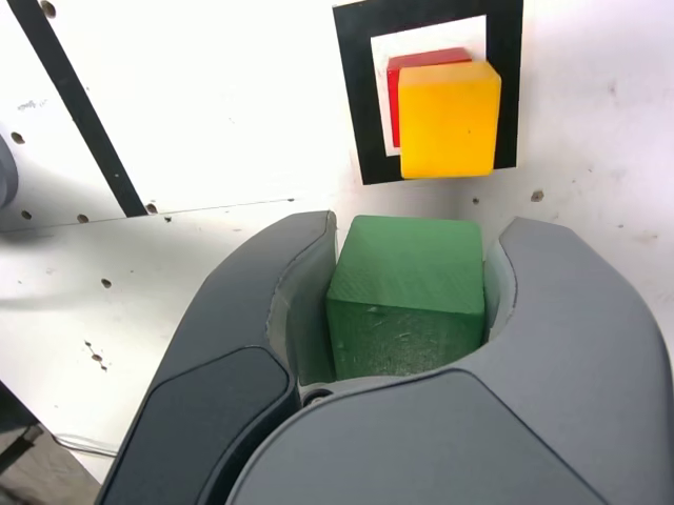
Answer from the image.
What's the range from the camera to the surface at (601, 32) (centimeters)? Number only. 21.0
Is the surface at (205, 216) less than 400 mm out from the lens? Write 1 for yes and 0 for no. 1
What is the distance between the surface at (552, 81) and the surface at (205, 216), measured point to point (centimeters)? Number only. 24.3
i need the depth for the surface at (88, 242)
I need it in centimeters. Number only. 34.2
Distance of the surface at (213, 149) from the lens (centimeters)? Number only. 27.9
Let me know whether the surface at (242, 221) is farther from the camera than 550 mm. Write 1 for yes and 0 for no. 0
